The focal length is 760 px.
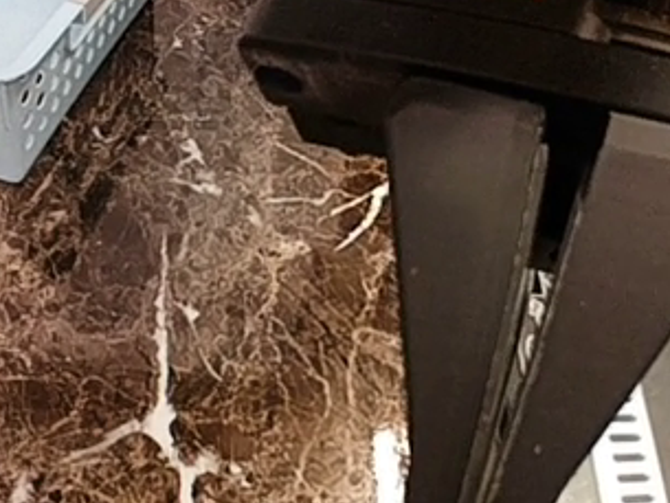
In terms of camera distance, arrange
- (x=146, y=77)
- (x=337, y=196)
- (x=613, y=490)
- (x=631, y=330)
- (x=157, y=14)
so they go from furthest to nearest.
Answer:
(x=157, y=14), (x=146, y=77), (x=337, y=196), (x=613, y=490), (x=631, y=330)

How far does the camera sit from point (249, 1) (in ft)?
1.639

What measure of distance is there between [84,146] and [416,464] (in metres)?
0.350

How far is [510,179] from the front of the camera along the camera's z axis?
0.086 metres

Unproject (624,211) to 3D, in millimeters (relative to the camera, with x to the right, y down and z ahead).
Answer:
(33, -5, 81)

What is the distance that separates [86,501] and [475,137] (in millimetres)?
256

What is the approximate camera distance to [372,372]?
0.345 m

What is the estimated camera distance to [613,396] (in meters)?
0.082

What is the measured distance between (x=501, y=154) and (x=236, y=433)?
25.2 cm

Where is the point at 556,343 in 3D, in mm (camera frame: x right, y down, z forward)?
(25, 10, 84)

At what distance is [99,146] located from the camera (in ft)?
1.301

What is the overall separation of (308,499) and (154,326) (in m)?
0.106

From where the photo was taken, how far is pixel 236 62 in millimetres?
458

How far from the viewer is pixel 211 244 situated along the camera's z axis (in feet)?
1.218

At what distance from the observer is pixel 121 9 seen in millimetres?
429

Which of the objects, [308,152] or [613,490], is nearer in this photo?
[613,490]

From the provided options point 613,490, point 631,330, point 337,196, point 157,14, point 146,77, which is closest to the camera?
point 631,330

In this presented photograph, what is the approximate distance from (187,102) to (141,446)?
8.29 inches

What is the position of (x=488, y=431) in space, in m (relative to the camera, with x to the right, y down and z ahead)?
(0.019, 0.022, 0.089)

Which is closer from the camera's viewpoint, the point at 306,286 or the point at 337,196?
the point at 306,286

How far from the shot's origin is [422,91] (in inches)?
3.53

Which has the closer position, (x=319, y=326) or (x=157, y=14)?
(x=319, y=326)

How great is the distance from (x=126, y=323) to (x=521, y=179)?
279 mm
